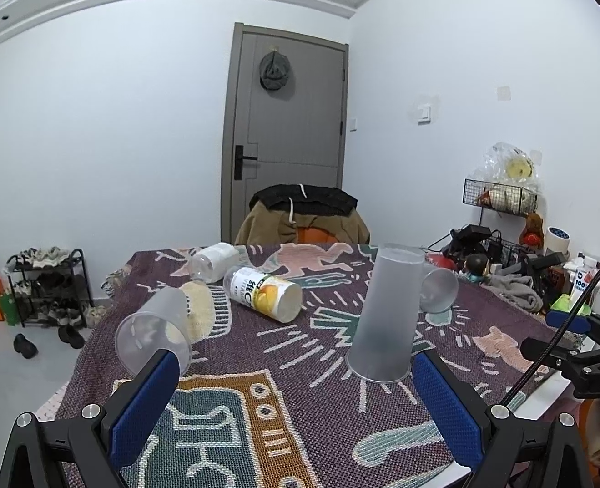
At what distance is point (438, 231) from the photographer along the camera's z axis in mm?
1230

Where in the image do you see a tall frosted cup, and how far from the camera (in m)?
(386, 312), 0.282 m

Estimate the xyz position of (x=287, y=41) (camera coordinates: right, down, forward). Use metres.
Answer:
(-0.079, -1.493, 1.659)

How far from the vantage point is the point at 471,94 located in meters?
0.945

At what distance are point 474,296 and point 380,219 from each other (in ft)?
3.835

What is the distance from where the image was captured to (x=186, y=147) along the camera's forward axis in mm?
1654

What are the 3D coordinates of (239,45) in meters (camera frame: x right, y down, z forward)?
(-0.401, -1.390, 1.560)

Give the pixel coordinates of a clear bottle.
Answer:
(214,262)

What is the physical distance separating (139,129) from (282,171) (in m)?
1.035

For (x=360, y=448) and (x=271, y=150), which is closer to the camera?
(x=360, y=448)

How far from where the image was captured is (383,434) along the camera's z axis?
0.706ft

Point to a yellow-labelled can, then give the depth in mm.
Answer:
(264,294), 407 mm

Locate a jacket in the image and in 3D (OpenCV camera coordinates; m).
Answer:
(305, 221), at (0.028, -0.104, 1.327)

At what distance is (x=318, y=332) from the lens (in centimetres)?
39.6

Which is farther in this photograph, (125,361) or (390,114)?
(390,114)

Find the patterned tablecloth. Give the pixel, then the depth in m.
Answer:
(246, 431), 0.212 m

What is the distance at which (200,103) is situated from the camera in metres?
1.606

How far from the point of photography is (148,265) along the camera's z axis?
1.821ft

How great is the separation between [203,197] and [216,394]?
5.567ft

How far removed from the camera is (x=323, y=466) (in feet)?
0.590

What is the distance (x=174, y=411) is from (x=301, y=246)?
1.759 feet

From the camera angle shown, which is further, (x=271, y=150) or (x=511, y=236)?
(x=271, y=150)
